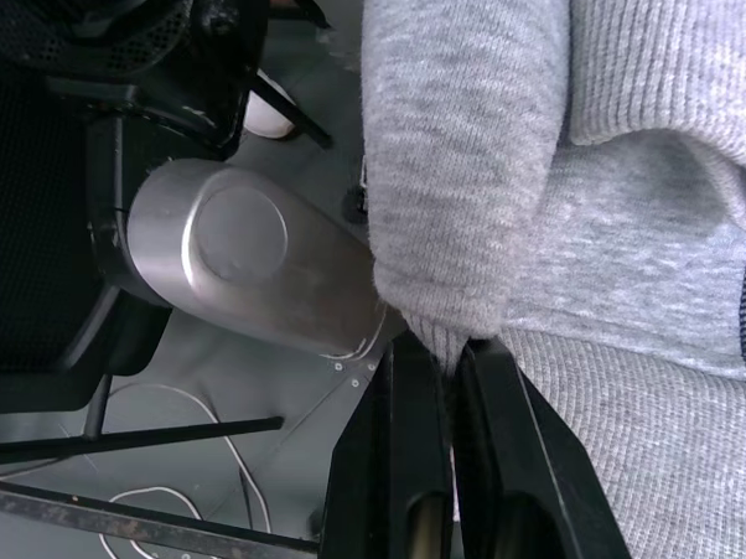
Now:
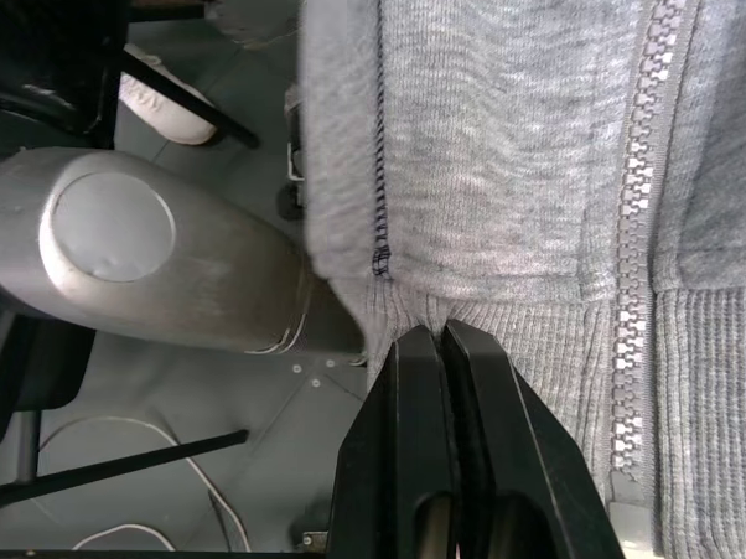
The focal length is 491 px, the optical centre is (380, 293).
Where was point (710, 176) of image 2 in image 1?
out of view
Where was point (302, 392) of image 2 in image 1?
[341, 390]
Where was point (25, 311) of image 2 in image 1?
[153, 298]
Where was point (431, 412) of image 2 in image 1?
on the gripper
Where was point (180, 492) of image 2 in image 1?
[213, 466]
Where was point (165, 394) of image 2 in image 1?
[212, 371]
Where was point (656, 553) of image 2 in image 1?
out of view
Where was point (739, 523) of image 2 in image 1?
out of view
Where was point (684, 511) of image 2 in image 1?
out of view
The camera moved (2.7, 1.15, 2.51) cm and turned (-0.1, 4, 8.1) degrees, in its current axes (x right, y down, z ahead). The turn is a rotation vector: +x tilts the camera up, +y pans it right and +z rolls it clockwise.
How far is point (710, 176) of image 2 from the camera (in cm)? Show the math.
Match in image 1: out of view, so can't triangulate
Depth by eye: about 9.4 cm
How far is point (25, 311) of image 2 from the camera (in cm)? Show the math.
Match in image 1: (153, 298)
Lens distortion: small
Corrected for the turn = (153, 298) rotated by (0.1, -4, -8.1) degrees = (113, 333)
Disparity in x = 113 - 25 = 88 px
Pixels from centre = 113 - 380 = -267 px
Depth = (focal length * move right - pixels from centre * move ahead) / disparity = (491 * 2.7 - (-267) * 2.51) / 88 = (1325.7 - (-670.17)) / 88 = 1995.87 / 88 = 22.7 cm
